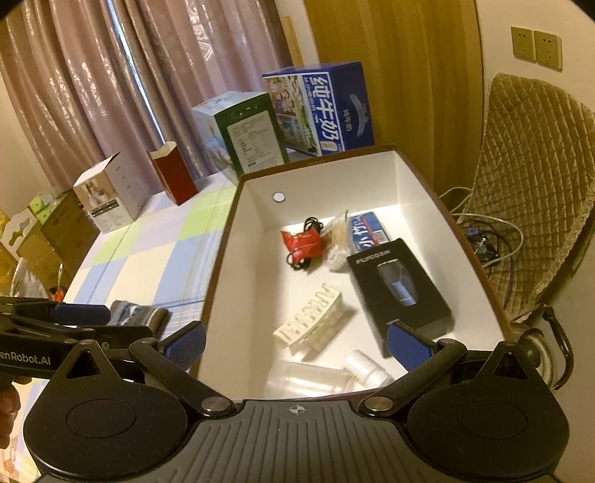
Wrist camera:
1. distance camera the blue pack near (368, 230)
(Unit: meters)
0.381 m from the camera.
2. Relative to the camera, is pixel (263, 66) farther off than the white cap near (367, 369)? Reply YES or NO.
YES
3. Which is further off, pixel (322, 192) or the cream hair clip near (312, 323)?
Pixel (322, 192) is more distant.
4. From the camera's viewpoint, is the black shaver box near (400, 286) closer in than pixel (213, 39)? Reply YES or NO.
YES
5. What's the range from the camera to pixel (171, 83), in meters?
1.147 m from the camera.
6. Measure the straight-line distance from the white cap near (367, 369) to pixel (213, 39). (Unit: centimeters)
The distance is about 149.4 cm.
